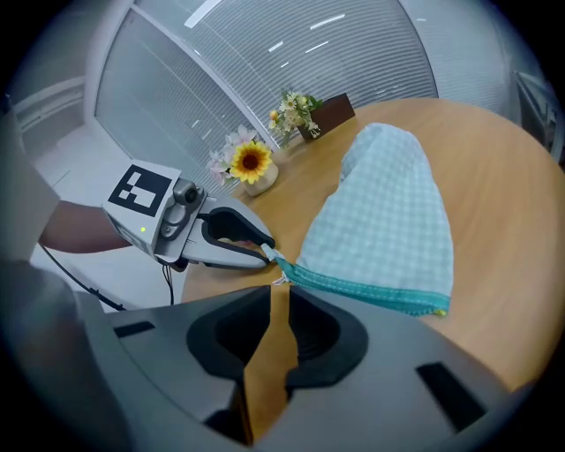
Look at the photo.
- For this image, determine the depth of point (199, 157). In mm, please.
= 831
- Quick one: depth of point (298, 166) in mm?
= 355
- depth of point (225, 287)
In mm, please.
= 212
- Say the depth of point (166, 214). In mm, please.
= 120
- How much more depth does point (240, 267) have than point (380, 206) in mm?
= 50
- Please tell me the depth of point (252, 244) as seen from the camera. In mm, please.
= 222
